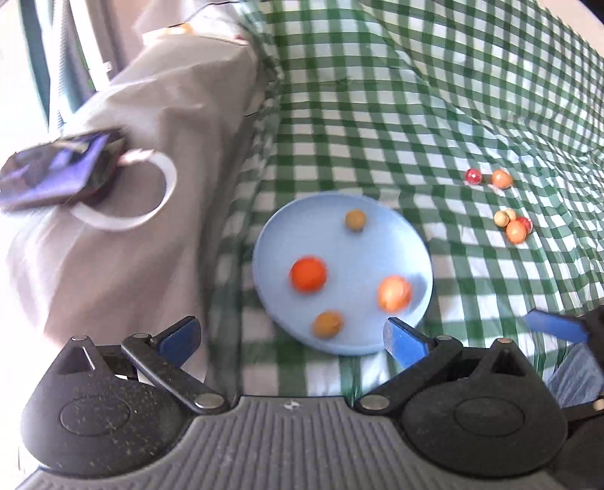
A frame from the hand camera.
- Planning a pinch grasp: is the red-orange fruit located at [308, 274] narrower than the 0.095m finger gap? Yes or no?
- yes
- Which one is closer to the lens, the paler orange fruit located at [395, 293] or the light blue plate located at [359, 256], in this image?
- the paler orange fruit
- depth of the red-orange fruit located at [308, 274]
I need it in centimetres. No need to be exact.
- 28cm
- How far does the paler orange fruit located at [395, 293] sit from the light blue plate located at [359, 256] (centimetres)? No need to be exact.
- 7cm
